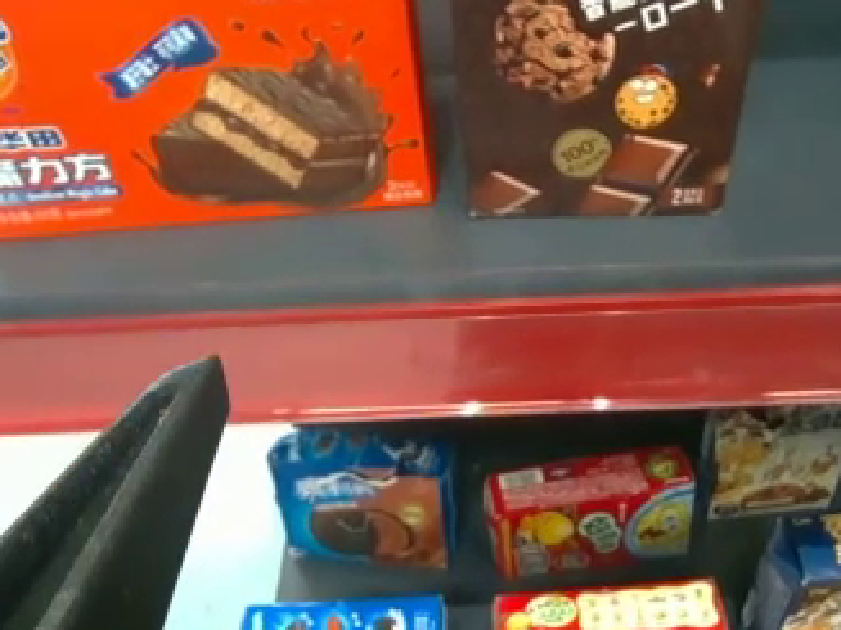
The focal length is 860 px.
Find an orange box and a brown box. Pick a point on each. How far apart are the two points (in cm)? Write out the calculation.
Orange box: at (135, 99), depth ~ 26.8 cm
Brown box: at (603, 50), depth ~ 24.5 cm
Offset in the image plane ~ 14.4 cm
Depth offset = 26.8 - 24.5 = 2.3 cm
Total distance = sqrt(offset in the image plane**2 + depth offset**2) = sqrt(14.4**2 + 2.3**2) = 14.6 cm
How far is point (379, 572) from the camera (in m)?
0.67
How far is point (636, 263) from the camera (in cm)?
27.4
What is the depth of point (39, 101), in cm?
26.7
